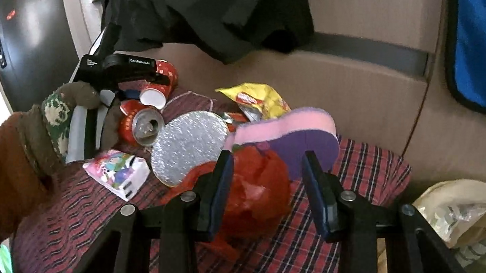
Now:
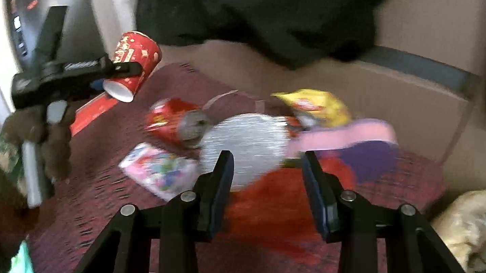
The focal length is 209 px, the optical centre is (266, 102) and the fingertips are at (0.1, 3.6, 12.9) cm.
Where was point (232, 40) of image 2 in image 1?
[184, 41]
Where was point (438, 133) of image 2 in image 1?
[393, 120]
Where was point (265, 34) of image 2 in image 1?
[200, 32]
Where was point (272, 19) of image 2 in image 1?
[205, 16]
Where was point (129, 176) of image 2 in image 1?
[91, 176]
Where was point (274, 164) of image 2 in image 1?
[213, 157]
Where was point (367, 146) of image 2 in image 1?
[302, 136]
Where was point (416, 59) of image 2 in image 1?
[361, 43]
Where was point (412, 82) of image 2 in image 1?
[359, 67]
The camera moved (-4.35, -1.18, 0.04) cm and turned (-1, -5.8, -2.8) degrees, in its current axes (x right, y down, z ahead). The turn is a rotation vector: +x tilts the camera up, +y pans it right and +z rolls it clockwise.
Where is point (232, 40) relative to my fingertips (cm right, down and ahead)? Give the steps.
Match in image 1: (184, 41)
Lens distortion: too large to triangulate
Depth by eye ≈ 32.9 cm
Right of the camera ≈ -5.6 cm
Down from the camera ≈ -10.2 cm
Offset = (right, down, depth) - fingertips = (-5.6, -10.2, 32.9) - (0.1, 3.6, 12.9) = (-5.7, -13.8, 20.0) cm
Between the fingers? no
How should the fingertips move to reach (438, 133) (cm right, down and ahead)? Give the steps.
Match in image 1: (393, 120)
Lens distortion: too large to triangulate
Depth by eye ≈ 17.8 cm
Right of the camera ≈ 19.8 cm
Down from the camera ≈ 3.6 cm
Offset = (right, down, depth) - fingertips = (19.8, 3.6, 17.8) - (0.1, 3.6, 12.9) = (19.7, 0.0, 4.9) cm
Between the fingers? no
